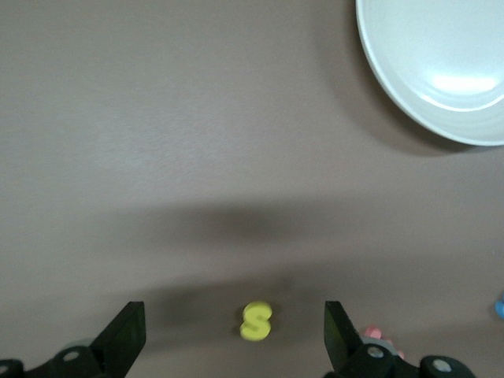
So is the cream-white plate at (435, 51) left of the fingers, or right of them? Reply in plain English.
With the gripper as reference, the cream-white plate at (435, 51) sits to the right.

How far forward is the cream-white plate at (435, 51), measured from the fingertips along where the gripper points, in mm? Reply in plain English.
Along the gripper's pointing direction, the cream-white plate at (435, 51) lies ahead of the fingertips by 81 millimeters.

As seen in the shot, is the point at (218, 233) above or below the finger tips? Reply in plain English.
In the shot, the point at (218, 233) is above the finger tips.

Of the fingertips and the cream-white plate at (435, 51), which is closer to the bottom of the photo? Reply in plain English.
The fingertips are closer to the bottom edge than the cream-white plate at (435, 51).

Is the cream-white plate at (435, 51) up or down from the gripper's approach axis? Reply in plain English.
To aim directly at the cream-white plate at (435, 51), the end effector must shift, in its own frame, up.

